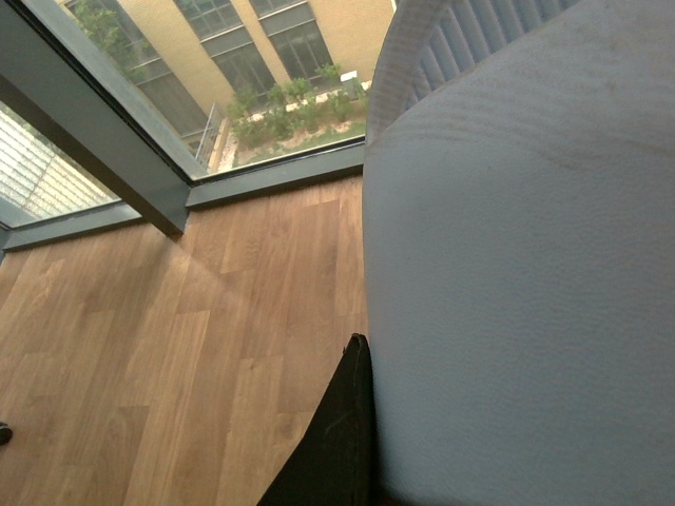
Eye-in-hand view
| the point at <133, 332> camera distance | 100.8 centimeters. |
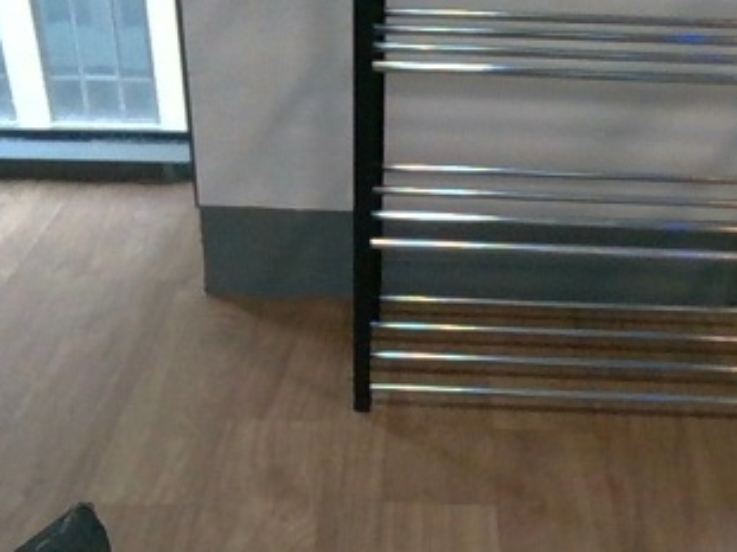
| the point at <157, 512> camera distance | 81.7 centimeters. |
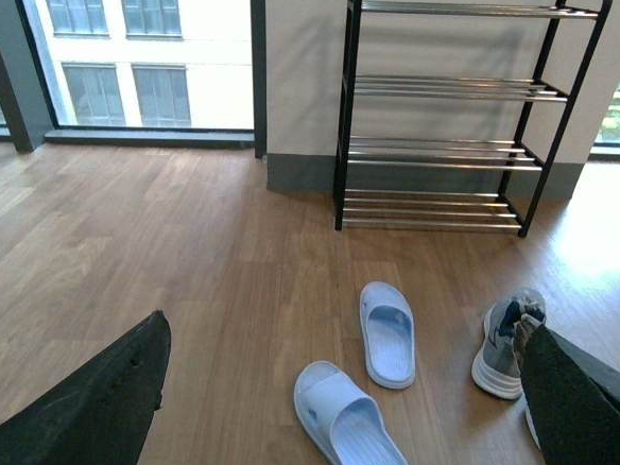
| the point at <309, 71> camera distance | 110.2 centimeters. |
